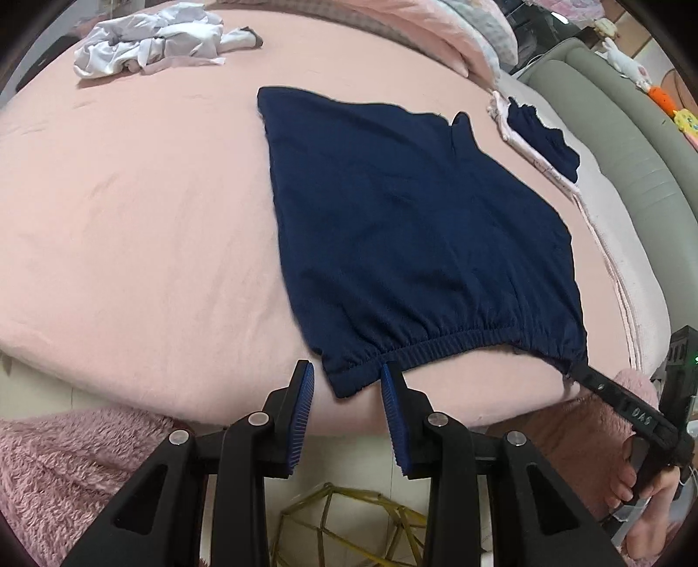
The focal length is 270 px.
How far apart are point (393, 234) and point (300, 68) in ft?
0.857

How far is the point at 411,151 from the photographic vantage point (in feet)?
0.673

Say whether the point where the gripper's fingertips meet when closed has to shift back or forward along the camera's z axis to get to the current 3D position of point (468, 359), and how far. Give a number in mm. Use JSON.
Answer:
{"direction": "forward", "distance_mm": 27}

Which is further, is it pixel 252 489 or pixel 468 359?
pixel 468 359

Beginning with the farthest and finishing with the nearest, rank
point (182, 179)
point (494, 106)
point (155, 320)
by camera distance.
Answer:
1. point (494, 106)
2. point (182, 179)
3. point (155, 320)

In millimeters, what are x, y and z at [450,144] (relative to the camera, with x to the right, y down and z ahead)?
(113, -164, 241)

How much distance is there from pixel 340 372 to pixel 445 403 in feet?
0.224

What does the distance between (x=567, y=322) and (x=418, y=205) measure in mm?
196

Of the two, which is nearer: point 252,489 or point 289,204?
point 252,489

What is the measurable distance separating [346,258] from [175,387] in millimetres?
111

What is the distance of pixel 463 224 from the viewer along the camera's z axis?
19.3 centimetres

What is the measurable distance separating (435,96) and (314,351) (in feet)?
1.397

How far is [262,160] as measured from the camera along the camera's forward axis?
0.159m

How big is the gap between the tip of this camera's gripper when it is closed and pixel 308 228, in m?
0.078

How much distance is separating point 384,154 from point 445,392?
0.593ft

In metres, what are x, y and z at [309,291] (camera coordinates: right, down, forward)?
(-0.019, -0.002, 0.136)

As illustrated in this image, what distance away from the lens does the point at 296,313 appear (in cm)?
13.1

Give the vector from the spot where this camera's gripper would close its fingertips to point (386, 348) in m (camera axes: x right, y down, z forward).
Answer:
(0.021, -0.007, 0.007)

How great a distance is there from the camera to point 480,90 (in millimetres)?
486

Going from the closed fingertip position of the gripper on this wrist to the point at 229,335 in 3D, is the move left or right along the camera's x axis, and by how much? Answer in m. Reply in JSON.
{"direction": "left", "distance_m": 0.054}

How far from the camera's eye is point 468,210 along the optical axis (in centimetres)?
20.4

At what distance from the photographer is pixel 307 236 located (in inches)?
5.74

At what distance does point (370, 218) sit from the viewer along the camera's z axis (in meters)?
0.164

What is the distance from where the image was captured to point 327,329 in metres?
0.132

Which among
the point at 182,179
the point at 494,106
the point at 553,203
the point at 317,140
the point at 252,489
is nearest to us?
the point at 252,489

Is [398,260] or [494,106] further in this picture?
[494,106]

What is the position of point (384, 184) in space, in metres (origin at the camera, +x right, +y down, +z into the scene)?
(0.028, -0.080, 0.180)
